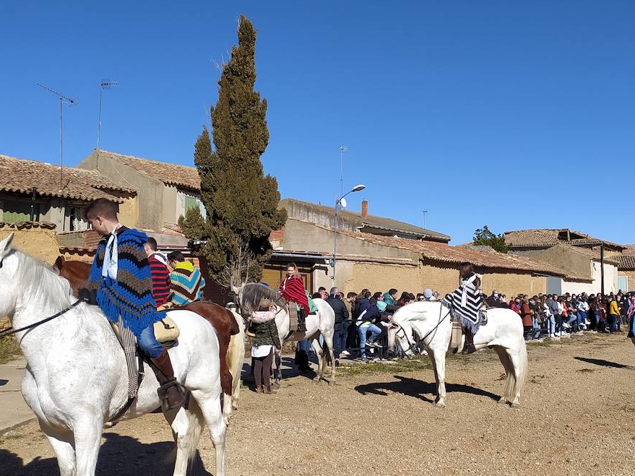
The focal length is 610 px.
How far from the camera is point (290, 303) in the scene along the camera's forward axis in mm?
11081

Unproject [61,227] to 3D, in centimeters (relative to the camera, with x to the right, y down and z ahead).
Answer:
(-1081, -44, 2730)

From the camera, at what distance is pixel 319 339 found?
12807mm

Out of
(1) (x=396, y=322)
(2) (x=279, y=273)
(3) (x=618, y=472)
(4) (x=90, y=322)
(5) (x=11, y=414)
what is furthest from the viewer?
(2) (x=279, y=273)

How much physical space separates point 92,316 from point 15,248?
71cm

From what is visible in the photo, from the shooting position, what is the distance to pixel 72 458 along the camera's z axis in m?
4.68

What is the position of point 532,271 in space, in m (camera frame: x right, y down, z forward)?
(11.96, 1.90, 32.79)

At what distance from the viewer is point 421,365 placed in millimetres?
15314

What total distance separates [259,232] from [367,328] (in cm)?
854

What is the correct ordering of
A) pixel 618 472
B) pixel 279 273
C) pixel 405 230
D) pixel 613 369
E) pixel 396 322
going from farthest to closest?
pixel 405 230
pixel 279 273
pixel 613 369
pixel 396 322
pixel 618 472

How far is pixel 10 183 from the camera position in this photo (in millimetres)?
26437

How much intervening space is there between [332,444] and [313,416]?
1595 mm

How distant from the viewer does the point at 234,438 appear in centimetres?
784

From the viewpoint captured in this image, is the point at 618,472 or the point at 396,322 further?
the point at 396,322

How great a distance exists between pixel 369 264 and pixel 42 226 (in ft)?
36.6

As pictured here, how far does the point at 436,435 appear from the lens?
26.8 ft

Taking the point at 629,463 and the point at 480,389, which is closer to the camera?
the point at 629,463

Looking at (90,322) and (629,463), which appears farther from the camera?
(629,463)

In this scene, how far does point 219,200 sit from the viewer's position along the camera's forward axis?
23923mm

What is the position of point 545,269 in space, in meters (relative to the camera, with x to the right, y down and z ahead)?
(13.64, 1.87, 35.08)

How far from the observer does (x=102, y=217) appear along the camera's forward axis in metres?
4.83

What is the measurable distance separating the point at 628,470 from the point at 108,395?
554 cm

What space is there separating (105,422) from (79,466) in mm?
367
